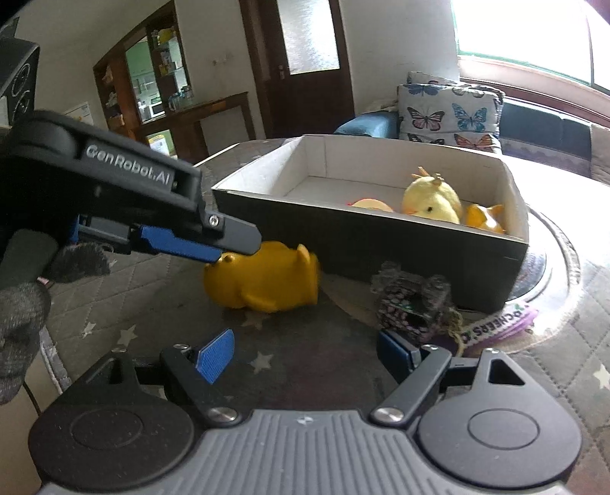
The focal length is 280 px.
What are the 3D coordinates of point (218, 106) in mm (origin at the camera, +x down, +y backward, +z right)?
(-1272, -1971, -685)

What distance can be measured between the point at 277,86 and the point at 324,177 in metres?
2.30

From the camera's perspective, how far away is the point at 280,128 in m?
2.37

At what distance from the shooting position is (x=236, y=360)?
0.632 feet

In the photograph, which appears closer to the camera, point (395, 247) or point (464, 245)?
point (464, 245)

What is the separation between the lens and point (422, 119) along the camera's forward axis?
1342 millimetres

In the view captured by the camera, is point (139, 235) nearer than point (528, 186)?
Yes

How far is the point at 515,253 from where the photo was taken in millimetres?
148

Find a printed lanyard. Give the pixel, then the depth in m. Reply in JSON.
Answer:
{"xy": [503, 324], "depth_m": 0.166}

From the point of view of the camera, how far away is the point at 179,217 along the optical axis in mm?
111

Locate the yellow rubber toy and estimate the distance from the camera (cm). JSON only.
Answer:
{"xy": [263, 282], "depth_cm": 19.7}

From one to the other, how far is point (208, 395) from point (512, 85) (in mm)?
2697

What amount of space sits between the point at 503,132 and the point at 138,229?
191.8 centimetres

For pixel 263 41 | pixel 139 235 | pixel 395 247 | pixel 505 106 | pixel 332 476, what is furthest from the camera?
pixel 263 41

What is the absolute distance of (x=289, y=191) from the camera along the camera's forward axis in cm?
38.4

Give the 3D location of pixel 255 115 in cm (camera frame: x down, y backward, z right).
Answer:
(-131.5, -226.6, -42.9)

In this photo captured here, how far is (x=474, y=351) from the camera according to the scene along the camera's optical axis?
0.16 meters

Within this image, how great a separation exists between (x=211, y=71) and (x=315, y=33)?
1.02 m

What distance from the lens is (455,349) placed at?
158 millimetres
